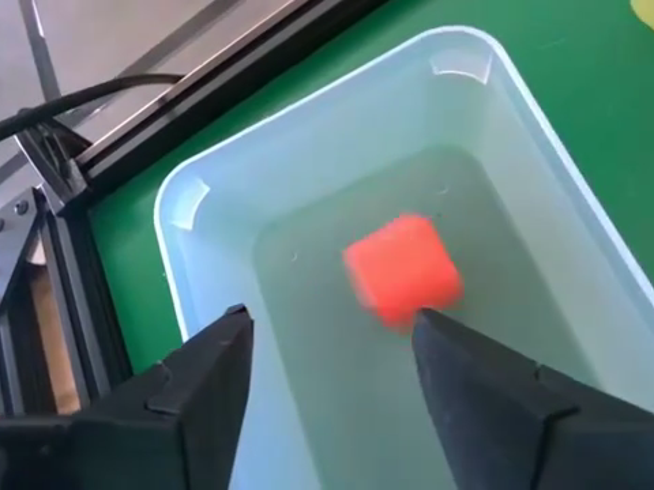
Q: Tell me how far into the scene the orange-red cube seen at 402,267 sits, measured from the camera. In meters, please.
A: 0.163 meters
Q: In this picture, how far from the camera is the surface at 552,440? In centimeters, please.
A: 5.9 centimeters
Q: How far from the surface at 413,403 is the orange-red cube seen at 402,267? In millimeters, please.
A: 58 millimeters
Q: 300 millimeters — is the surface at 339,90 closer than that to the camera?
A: yes
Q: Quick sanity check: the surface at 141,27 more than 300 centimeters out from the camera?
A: no
